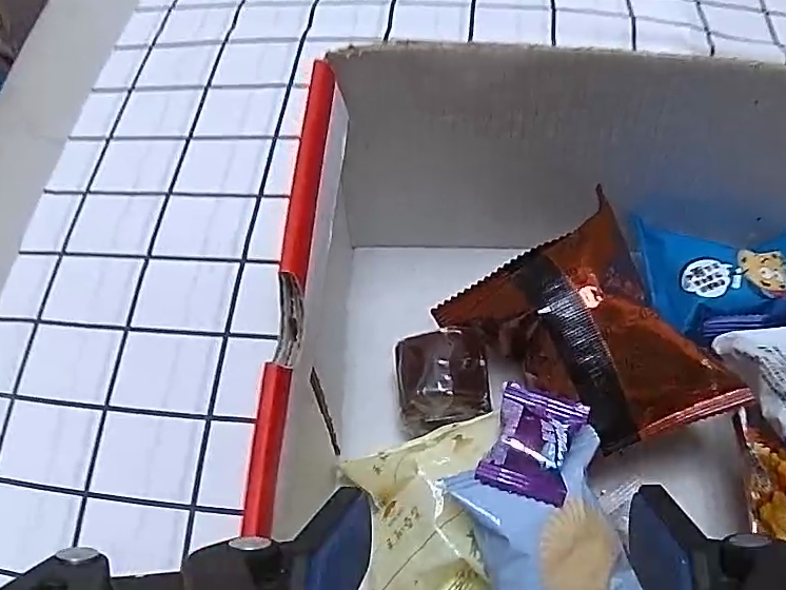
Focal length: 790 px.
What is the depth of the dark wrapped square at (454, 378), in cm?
28.6
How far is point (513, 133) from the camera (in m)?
0.291
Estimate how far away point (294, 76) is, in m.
0.403
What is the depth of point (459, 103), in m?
0.279
